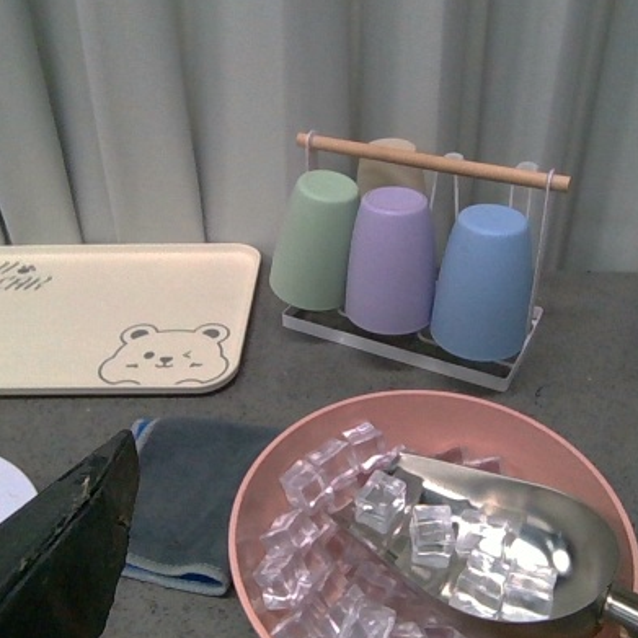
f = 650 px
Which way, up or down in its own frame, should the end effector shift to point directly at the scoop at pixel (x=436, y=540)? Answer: You'd move down.
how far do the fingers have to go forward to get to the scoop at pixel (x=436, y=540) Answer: 15.1 cm ahead.
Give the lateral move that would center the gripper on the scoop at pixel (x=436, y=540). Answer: It comes to 4.2 cm to the right.
